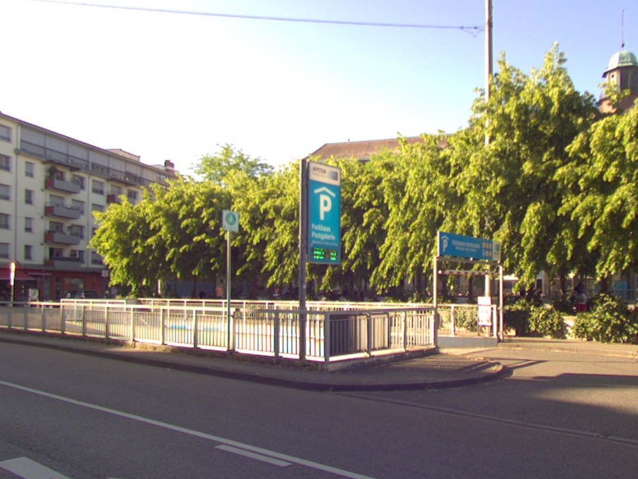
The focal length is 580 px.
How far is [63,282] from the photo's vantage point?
213 feet

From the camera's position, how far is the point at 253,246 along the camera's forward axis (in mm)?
29197

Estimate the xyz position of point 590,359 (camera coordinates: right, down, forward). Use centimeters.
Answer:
(617, 263, 1286)

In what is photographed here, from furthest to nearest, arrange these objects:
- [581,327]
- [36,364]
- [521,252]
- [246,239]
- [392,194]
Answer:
[246,239]
[392,194]
[521,252]
[581,327]
[36,364]

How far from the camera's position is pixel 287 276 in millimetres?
27054

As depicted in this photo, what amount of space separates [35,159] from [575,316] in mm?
58246

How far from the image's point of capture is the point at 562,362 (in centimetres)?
1237

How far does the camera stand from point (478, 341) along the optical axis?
1682cm

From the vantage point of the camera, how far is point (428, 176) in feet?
72.8

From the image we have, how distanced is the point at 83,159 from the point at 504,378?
220ft

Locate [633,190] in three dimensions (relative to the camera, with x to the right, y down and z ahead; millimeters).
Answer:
(7780, -1159, 14217)

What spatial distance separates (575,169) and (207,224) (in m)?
20.0

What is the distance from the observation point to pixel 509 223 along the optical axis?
1736 centimetres

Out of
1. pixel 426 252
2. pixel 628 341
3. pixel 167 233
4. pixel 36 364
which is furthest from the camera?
pixel 167 233

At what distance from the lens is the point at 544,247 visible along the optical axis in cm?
1719

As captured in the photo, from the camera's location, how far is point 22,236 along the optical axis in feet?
196

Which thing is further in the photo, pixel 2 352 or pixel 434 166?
pixel 434 166

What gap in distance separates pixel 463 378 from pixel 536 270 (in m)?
8.45

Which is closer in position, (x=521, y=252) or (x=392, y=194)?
(x=521, y=252)

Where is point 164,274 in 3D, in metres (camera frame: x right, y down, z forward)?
(-8.35, 1.86, 31.50)

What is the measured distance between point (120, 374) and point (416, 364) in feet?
19.0

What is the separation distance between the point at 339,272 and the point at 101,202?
5414 centimetres

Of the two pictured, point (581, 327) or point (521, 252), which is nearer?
point (581, 327)
